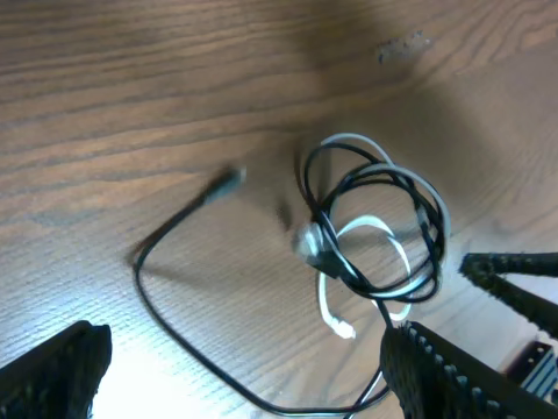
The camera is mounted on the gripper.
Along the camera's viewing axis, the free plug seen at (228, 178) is 27 centimetres out.
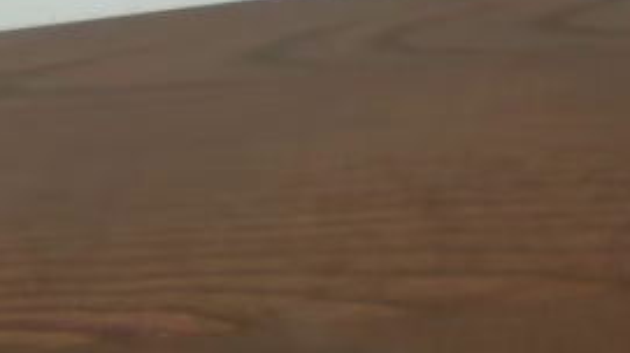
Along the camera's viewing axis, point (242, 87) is 49 centimetres out.
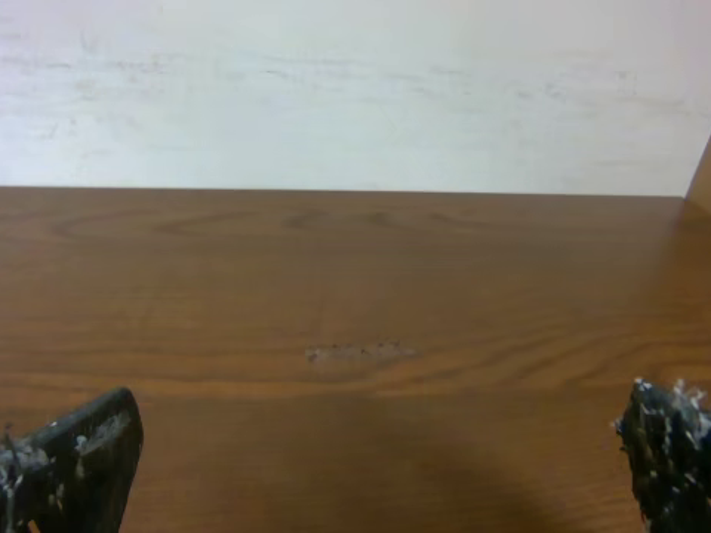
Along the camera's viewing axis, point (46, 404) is 31 centimetres out.
